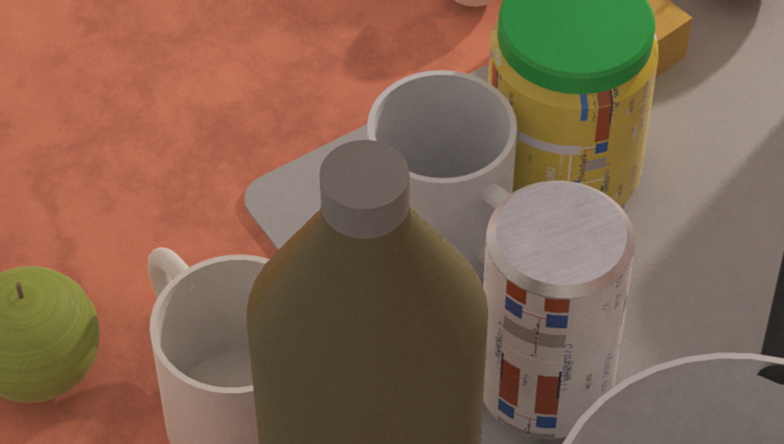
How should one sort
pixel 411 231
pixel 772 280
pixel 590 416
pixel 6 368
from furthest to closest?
pixel 772 280 > pixel 6 368 > pixel 590 416 > pixel 411 231

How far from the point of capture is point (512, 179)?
1.002 m

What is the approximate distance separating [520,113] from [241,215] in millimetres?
166

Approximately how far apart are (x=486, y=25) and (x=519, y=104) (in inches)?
6.56

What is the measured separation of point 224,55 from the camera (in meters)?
1.131

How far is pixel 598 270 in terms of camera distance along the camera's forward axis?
88.0 cm

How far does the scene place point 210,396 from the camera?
0.902m

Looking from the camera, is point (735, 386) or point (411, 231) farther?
point (735, 386)

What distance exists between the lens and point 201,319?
38.23 inches

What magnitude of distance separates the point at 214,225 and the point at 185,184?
0.106 ft

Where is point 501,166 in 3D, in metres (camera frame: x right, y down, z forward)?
(0.053, -0.026, 0.971)

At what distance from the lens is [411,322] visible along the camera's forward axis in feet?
2.287

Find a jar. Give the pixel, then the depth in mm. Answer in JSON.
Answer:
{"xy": [577, 89], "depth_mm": 968}

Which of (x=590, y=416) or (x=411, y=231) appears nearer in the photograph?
(x=411, y=231)

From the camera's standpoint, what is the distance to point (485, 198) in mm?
972

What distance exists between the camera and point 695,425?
92.3cm

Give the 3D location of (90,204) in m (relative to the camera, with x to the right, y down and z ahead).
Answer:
(-0.159, -0.009, 1.065)

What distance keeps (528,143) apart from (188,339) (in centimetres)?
19.4
